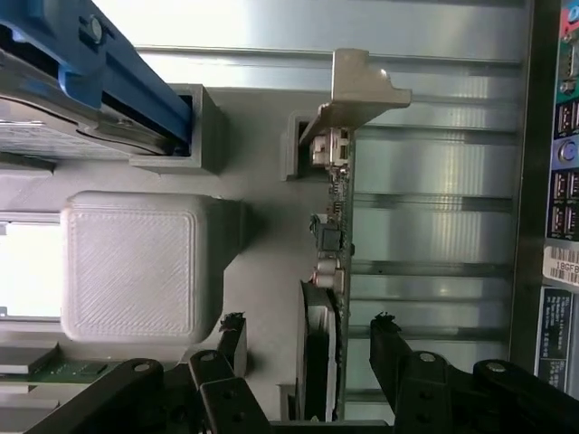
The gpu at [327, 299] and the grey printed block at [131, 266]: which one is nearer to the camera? The grey printed block.
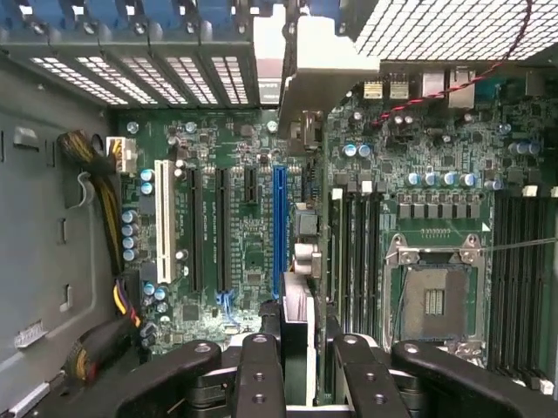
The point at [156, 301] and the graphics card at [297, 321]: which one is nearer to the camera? The graphics card at [297, 321].
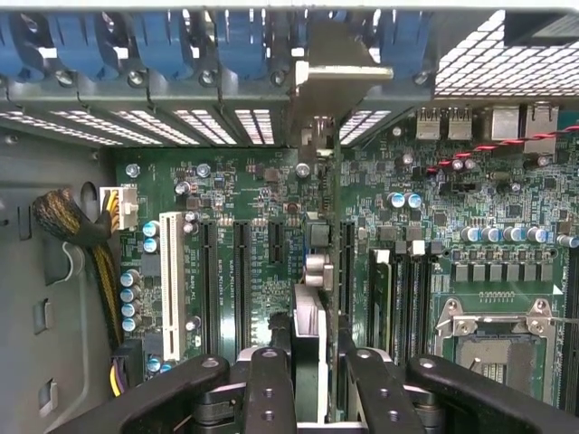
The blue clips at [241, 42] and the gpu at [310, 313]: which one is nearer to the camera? The blue clips.
